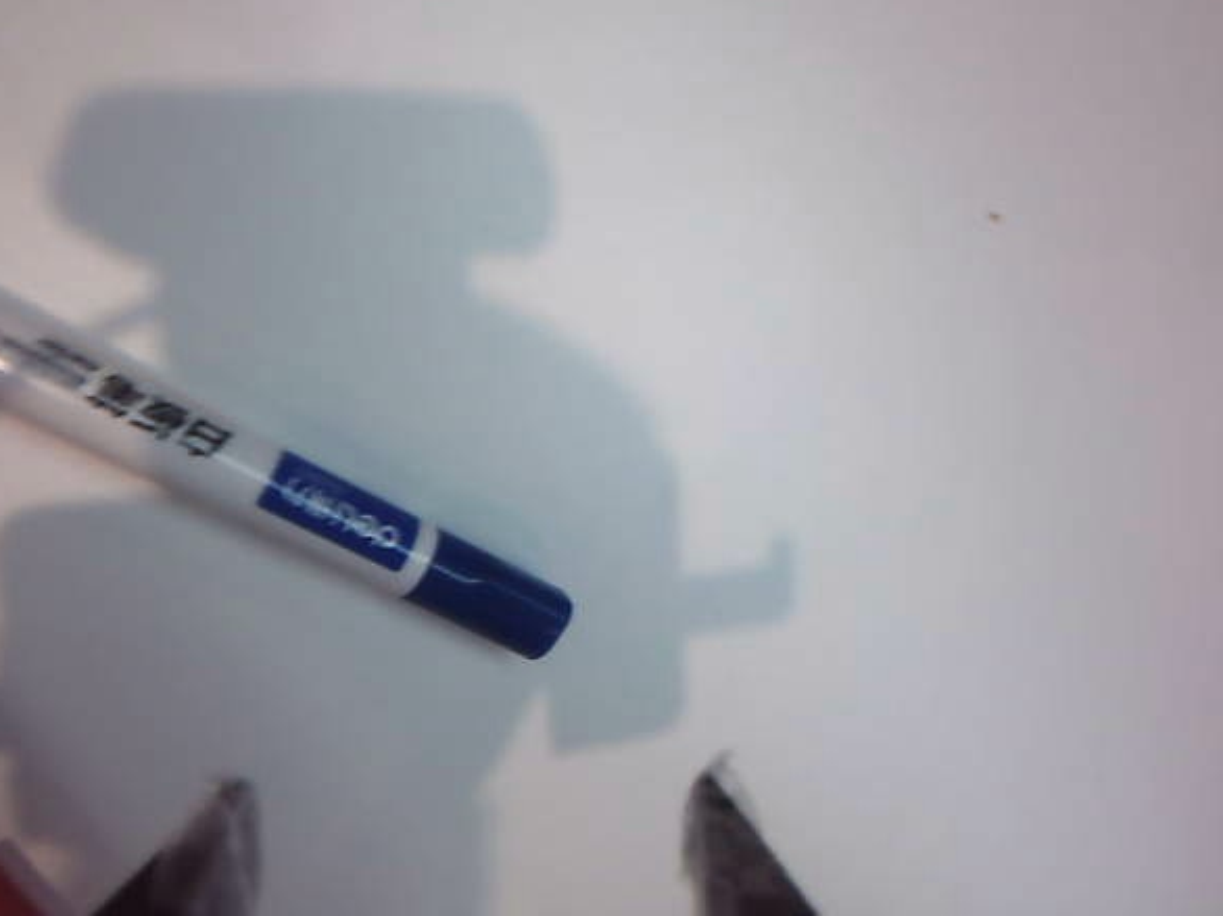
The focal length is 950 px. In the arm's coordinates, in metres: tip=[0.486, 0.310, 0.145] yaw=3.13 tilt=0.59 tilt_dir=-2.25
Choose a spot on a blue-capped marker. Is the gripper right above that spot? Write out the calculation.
Blue-capped marker: at (245, 462)
Going straight down, the gripper lands at: (350, 578)
Gap right in the image ≈ -0.017 m
Gap up in the image ≈ 0.022 m
Image right, in the arm's axes = (cos(yaw), sin(yaw)) = (cos(3.13), sin(3.13)) = (-1.000, 0.012)
Image up, in the arm's axes = (-sin(yaw), cos(yaw)) = (-0.012, -1.000)
Move = gap right × image right + gap up × image up = -0.017 × (-1.000, 0.012) + 0.022 × (-0.012, -1.000) = (0.017, -0.022) m
New position = tip + move = (0.486, 0.310) + (0.017, -0.022) = (0.503, 0.288) m
Distance to move = √(0.017² + (-0.022)²) = 0.028 m
Lined up (within 0.02 m)? 0.028 ≥ 0.02, so no
